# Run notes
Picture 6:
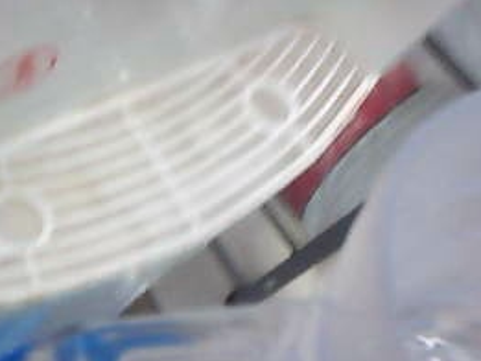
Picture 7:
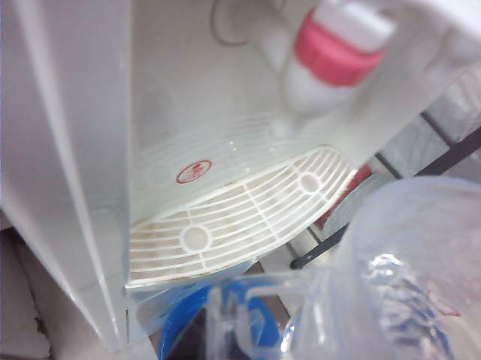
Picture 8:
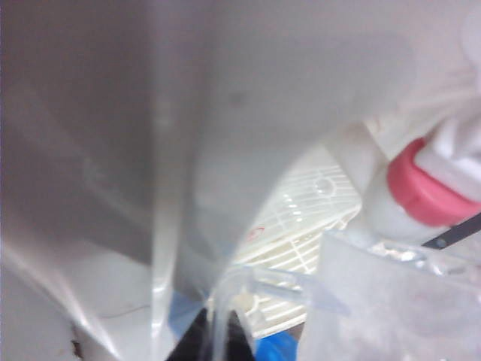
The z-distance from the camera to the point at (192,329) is 3.3 inches.
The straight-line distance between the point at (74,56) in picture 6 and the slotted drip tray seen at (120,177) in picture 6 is 2.5 inches.
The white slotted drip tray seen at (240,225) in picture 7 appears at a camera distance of 11.1 inches.
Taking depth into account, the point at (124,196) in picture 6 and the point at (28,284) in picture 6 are 2.0 inches apart.
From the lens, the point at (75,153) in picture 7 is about 3.3 inches away.
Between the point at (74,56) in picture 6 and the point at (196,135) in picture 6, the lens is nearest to the point at (74,56) in picture 6.
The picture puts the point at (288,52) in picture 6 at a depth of 14.3 inches.
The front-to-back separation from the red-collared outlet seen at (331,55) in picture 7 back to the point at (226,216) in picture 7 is 7.3 inches.
